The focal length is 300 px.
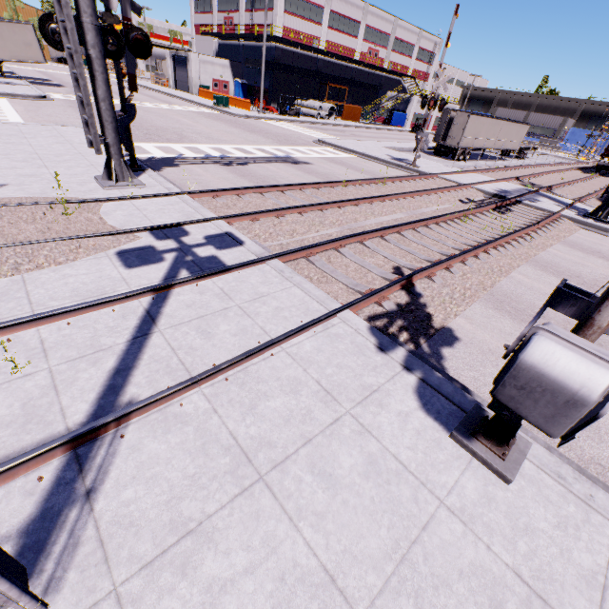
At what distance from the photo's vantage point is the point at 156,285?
4.94m

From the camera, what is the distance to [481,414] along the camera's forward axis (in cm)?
379

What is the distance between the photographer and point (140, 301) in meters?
4.77

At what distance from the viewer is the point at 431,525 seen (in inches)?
109

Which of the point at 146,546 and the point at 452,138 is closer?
the point at 146,546

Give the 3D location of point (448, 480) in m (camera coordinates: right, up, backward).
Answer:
(1.49, -1.82, -3.15)

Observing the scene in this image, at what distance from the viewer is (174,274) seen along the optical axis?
552cm

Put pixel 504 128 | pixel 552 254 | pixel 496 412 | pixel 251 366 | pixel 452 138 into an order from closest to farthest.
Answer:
pixel 496 412 < pixel 251 366 < pixel 552 254 < pixel 452 138 < pixel 504 128

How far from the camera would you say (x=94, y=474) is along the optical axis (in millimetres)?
2727

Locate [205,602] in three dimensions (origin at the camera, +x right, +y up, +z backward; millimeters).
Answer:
(-708, -2124, -2168)

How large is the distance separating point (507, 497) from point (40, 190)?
436 inches

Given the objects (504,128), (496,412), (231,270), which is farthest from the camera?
(504,128)

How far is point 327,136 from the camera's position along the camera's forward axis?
28859mm

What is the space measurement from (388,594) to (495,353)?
435 centimetres

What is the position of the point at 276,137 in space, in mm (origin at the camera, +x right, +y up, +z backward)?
(-2159, 12845, -23422)

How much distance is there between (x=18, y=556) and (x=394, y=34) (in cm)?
7142

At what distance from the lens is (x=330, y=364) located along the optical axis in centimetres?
425

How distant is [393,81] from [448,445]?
71467mm

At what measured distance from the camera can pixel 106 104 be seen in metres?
7.78

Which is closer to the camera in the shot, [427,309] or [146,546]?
[146,546]

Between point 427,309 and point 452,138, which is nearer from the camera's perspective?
point 427,309

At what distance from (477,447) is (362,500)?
1.50m

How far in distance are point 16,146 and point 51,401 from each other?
1236 cm
